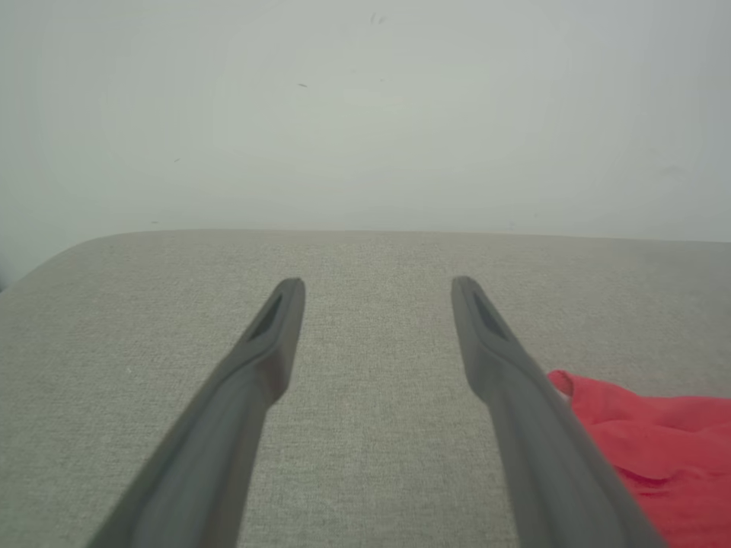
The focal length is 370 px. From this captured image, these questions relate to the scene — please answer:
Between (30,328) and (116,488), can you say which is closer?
(116,488)

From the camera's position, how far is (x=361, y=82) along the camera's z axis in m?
0.56

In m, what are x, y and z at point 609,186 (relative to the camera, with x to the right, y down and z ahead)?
(0.437, -0.157, 0.639)

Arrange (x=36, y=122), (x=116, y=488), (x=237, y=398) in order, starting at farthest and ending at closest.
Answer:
(x=36, y=122), (x=116, y=488), (x=237, y=398)

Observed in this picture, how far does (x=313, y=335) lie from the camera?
1.018ft

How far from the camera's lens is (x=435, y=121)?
587mm

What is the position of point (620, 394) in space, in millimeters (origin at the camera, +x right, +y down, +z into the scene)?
(167, 80, 237)

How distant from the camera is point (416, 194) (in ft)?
2.13

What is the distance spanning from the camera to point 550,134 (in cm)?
59.3

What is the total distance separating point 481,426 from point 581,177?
56.6 centimetres

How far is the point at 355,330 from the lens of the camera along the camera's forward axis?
316 millimetres

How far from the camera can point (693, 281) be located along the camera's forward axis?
38.6cm

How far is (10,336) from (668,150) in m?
0.91

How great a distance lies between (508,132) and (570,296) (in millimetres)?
347

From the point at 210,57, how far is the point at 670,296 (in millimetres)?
664

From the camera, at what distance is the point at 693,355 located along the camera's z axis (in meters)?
0.29

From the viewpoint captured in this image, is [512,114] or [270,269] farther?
[512,114]
